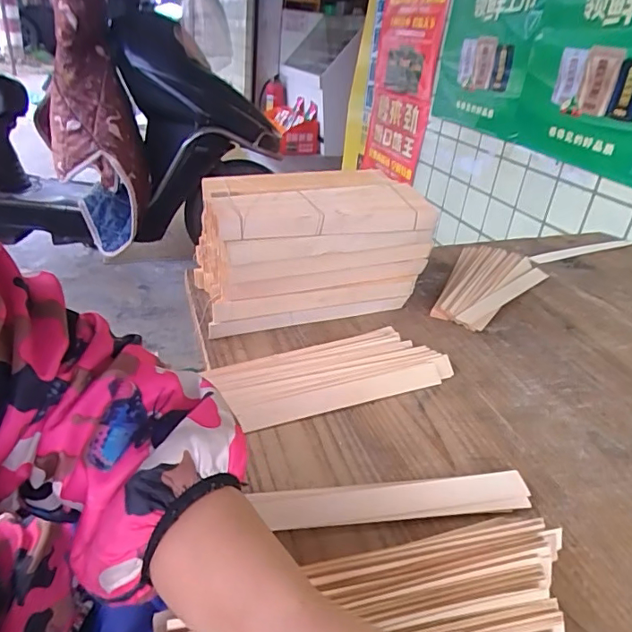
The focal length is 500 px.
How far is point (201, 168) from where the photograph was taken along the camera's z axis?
5.150 ft

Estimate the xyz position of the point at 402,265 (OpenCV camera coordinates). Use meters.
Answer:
(0.106, -0.062, 0.617)

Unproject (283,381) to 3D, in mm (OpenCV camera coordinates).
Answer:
(-32, 64, 489)

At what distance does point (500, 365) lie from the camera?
55.0cm

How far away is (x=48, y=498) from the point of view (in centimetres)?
28.8

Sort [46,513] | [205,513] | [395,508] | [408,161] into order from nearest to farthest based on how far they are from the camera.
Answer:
1. [205,513]
2. [46,513]
3. [395,508]
4. [408,161]

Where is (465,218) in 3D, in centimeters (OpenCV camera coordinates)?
(41.4, -27.0, 139.9)

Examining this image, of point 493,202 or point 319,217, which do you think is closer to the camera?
point 319,217

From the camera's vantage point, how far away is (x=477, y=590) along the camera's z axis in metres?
0.305

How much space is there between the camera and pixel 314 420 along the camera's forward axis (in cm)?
46.4

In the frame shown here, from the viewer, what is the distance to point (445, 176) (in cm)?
147.8

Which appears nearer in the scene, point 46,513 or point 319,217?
point 46,513

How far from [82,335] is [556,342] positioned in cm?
52.0

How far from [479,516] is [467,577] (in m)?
0.069

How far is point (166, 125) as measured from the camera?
4.869 feet

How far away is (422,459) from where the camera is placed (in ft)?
1.393

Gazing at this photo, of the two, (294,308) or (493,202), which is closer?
(294,308)

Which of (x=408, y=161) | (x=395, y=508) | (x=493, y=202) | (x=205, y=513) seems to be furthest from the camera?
(x=408, y=161)

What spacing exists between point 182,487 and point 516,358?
434 millimetres

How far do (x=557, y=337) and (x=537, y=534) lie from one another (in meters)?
0.324

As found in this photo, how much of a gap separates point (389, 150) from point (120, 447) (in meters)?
1.681

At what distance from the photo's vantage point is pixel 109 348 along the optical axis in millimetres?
303

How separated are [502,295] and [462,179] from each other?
83.0cm
